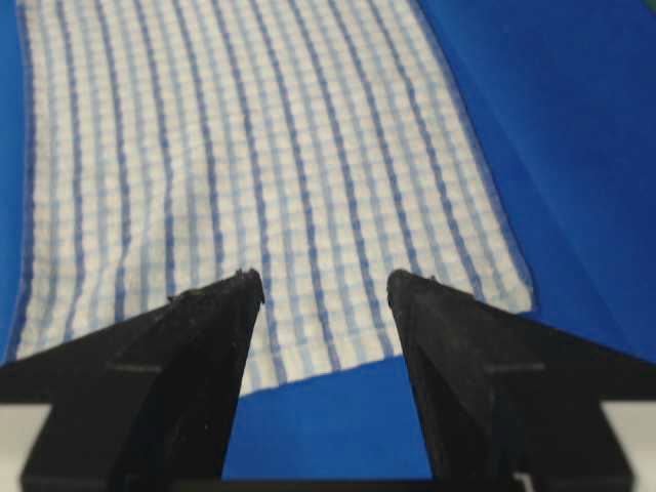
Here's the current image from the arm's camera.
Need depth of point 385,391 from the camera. 32.6 centimetres
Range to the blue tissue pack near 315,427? not in the image
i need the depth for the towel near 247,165 40.4 centimetres
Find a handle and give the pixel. not in this picture
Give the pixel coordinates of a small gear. no small gear in this image
